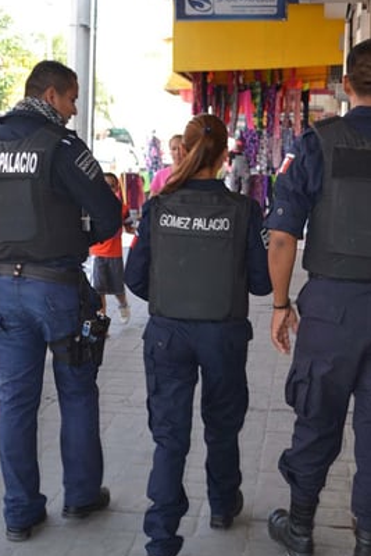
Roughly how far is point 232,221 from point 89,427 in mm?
1207

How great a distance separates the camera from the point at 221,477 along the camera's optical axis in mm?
4066

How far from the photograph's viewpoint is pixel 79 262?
4.12 m

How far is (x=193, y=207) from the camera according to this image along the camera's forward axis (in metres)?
3.65

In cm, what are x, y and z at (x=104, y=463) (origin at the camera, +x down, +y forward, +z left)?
(99, 501, 43)

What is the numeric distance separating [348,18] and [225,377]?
26.1 feet

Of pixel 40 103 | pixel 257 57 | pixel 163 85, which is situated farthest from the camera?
pixel 163 85

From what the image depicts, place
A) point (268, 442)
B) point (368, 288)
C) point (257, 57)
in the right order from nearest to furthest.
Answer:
1. point (368, 288)
2. point (268, 442)
3. point (257, 57)

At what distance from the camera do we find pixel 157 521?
3.70m

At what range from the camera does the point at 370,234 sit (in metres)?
3.37

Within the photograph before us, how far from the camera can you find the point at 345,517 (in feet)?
14.2

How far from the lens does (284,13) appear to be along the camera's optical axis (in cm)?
1105

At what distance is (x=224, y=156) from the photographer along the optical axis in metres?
3.83

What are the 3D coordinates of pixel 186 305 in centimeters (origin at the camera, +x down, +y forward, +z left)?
(11, 366, -1)

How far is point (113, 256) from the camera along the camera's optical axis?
8499 mm

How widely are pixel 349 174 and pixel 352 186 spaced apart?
0.05 metres

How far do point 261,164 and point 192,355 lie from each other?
379 inches

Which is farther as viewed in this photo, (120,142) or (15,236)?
(120,142)

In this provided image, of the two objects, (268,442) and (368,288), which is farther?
(268,442)

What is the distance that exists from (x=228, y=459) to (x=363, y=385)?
832mm

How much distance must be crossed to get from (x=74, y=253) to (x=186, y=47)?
29.7 feet

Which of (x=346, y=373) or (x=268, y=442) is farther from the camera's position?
(x=268, y=442)

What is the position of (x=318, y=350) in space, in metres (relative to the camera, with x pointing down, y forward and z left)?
(0.27, 3.45, -0.49)
